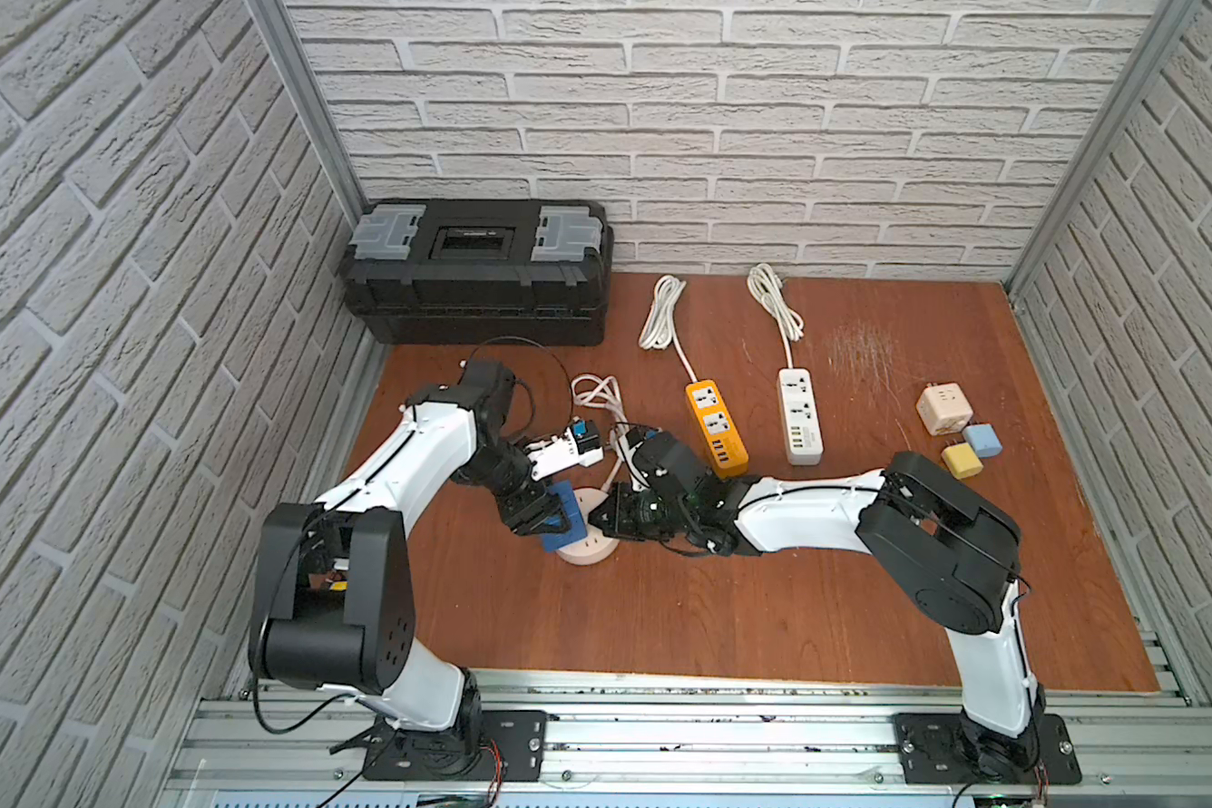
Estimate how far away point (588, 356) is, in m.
1.12
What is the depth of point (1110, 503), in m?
1.01
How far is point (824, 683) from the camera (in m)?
0.82
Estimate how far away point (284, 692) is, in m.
0.44
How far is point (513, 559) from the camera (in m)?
0.89
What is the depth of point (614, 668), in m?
0.82
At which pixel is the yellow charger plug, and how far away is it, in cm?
(962, 462), 97.6 cm
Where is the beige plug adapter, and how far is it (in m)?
(944, 408), 0.997 m
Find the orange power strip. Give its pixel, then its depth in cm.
(725, 442), 98.1 cm
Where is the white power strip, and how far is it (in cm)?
(806, 445), 98.1 cm
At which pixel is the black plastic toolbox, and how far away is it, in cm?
(501, 273), 100.6 cm
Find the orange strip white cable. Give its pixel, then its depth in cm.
(658, 333), 110.1 cm
